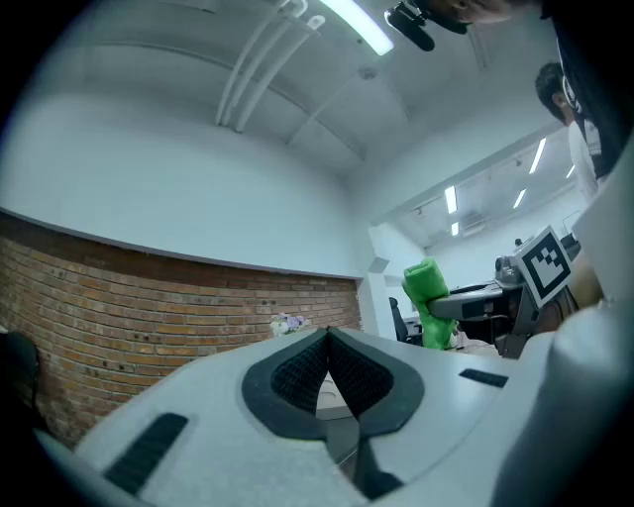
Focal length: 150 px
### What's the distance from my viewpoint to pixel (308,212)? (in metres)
Roughly 1.446 metres from the viewpoint.

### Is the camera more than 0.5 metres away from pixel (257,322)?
Yep

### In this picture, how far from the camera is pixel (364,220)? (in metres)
It's 1.872 metres away.

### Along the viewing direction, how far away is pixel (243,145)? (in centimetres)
Roughly 115.3 centimetres from the viewpoint.

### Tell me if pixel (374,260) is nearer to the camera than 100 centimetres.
Nope

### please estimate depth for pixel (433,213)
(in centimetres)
About 324.2 centimetres.

